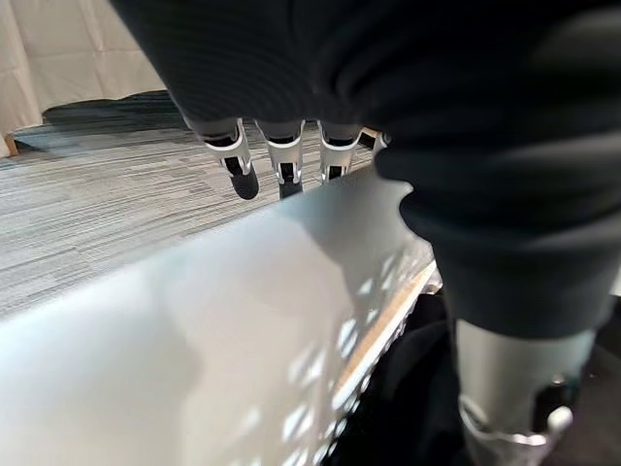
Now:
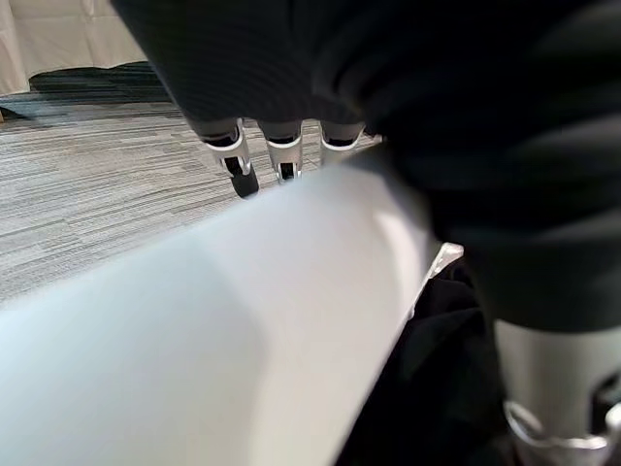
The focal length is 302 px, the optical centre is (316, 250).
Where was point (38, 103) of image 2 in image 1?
[51, 135]
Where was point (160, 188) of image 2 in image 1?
[169, 213]
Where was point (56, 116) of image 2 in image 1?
[69, 147]
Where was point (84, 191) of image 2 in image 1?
[95, 219]
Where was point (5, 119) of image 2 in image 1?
[19, 152]
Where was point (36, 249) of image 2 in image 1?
[47, 279]
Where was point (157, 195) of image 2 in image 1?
[166, 220]
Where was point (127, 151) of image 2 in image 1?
[137, 178]
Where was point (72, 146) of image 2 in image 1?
[83, 175]
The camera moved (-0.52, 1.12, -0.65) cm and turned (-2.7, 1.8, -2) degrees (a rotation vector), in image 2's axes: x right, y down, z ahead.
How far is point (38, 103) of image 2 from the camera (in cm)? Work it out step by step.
In image 1: (51, 135)
Lens distortion: small
Corrected for the turn = (51, 135) rotated by (2.7, -1.8, 2) degrees = (33, 105)
Shift in x = 33 - 38 = -5 px, too small to triangulate
Estimated depth ≈ 92.1 cm
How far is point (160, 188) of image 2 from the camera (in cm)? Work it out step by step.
In image 1: (169, 213)
Lens distortion: small
Corrected for the turn = (169, 213) rotated by (2.7, -1.8, 2) degrees = (158, 192)
Shift in y = 192 - 188 = 4 px, too small to triangulate
Estimated depth ≈ 81.8 cm
